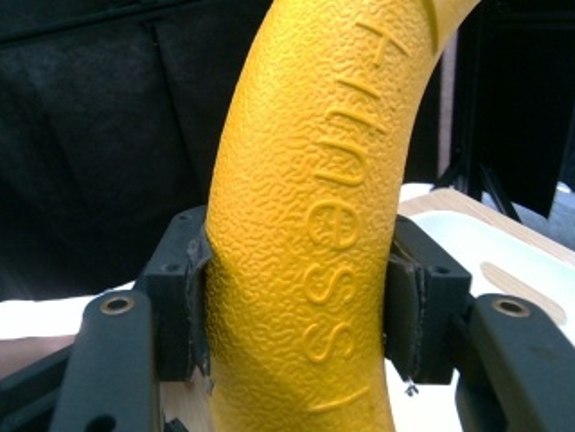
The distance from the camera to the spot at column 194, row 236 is 0.088 metres.
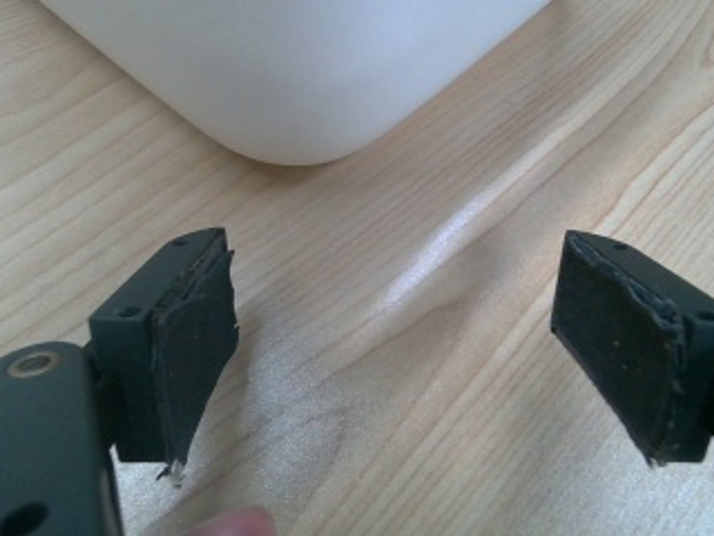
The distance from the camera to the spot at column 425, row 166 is 0.141 metres.
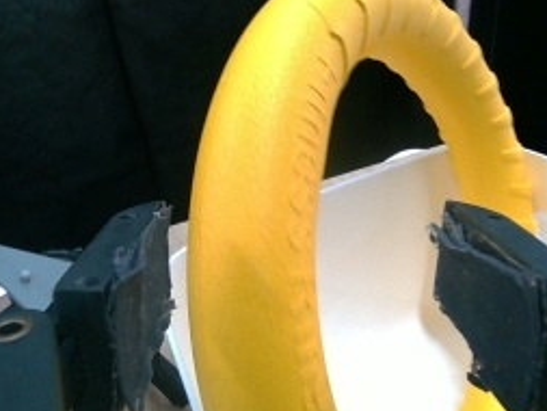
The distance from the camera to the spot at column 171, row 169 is 1.345 metres.
